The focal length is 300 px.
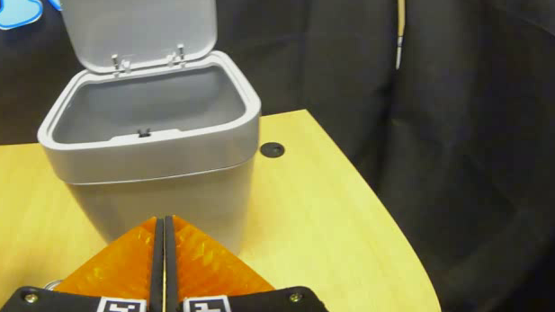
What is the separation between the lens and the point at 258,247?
408 millimetres

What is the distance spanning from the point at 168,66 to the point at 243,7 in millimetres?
263

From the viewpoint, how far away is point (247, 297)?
0.262 ft

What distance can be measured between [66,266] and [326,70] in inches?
26.18

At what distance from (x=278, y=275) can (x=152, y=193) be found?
0.234 metres

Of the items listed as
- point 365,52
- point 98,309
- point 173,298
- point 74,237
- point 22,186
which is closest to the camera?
point 98,309

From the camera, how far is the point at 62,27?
1.172 ft

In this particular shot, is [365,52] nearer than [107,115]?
No

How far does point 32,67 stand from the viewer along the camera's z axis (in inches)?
15.02

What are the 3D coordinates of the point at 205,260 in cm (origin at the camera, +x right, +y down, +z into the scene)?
(-2.5, 4.9, 10.9)

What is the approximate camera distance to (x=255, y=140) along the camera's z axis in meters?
0.228

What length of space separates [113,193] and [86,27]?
0.229m

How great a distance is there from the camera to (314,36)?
1.900 feet

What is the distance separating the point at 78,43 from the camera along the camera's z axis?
0.261 meters

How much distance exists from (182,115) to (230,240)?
0.678ft

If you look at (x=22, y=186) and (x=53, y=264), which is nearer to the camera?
(x=53, y=264)

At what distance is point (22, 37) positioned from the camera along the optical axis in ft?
1.085

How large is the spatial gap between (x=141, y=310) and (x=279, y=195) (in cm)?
42.8

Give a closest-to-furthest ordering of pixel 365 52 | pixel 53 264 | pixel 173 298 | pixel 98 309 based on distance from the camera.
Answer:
pixel 98 309 < pixel 173 298 < pixel 53 264 < pixel 365 52

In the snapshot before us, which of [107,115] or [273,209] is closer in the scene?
[107,115]

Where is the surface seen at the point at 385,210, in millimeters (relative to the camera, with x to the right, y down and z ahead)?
(190, 109, 455)

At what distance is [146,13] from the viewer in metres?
0.268

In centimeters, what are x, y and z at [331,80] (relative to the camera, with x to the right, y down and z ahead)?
(13.6, -18.9, 65.6)
